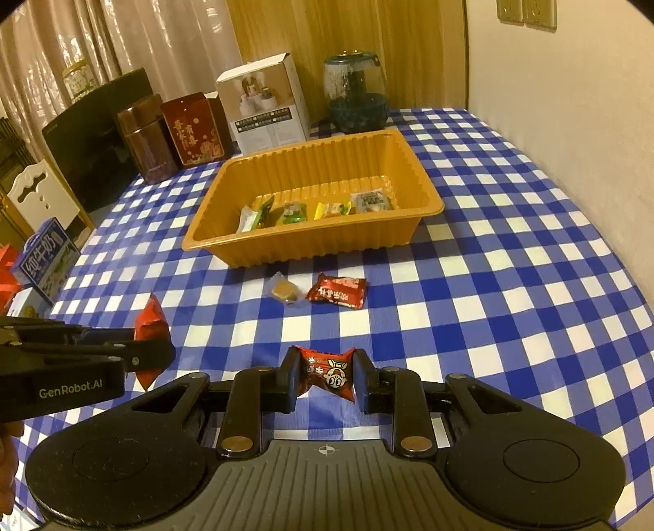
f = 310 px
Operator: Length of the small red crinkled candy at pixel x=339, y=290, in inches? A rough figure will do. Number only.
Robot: 2
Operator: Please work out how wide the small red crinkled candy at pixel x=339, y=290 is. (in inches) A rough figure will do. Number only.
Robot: 1
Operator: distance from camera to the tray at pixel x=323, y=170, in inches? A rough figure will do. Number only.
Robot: 17
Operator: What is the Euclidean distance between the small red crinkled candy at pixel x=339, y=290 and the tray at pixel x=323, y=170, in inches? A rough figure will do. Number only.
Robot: 9
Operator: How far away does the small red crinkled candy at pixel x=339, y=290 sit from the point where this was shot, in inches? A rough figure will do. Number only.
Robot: 12
